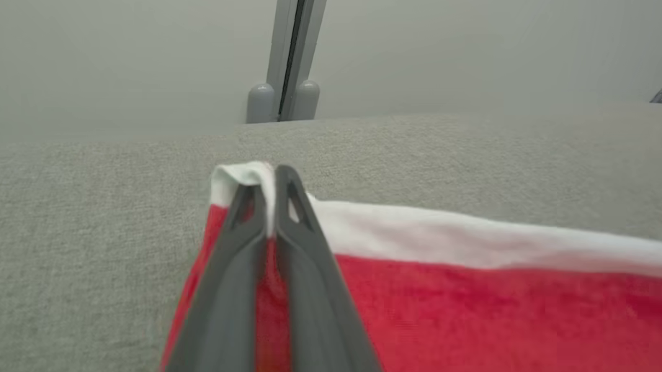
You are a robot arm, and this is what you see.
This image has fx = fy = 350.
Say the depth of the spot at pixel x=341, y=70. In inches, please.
21 in from the camera.
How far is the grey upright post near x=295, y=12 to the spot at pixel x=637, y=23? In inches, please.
Estimated: 28 in.
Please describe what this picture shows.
A gripper is positioned at the edge of a piece of fabric that lies on a grey textured surface, with pale grey panels in the background.
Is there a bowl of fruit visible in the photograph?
No, there is no bowl of fruit visible.
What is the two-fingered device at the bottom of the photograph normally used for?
Grasping and holding objects.
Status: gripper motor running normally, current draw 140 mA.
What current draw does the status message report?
The reported current draw is 140 mA.
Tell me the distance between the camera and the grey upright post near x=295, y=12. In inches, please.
17 in, roughly.
